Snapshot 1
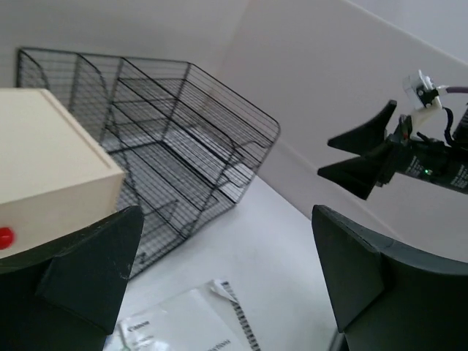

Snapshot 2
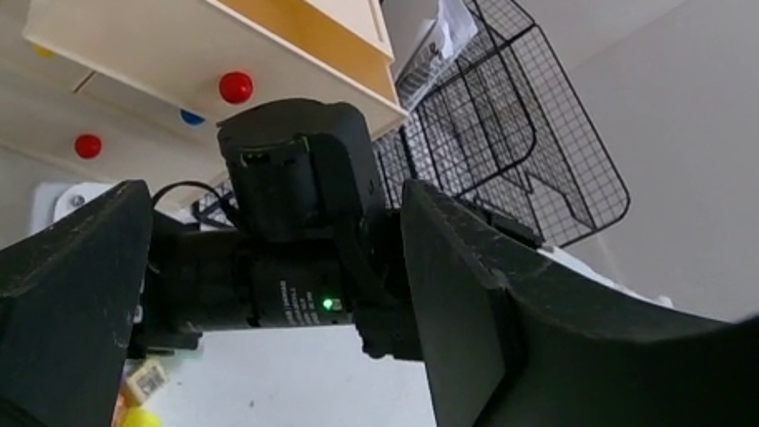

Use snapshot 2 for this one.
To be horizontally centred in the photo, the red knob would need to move right.
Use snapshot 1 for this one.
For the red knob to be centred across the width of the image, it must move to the right.
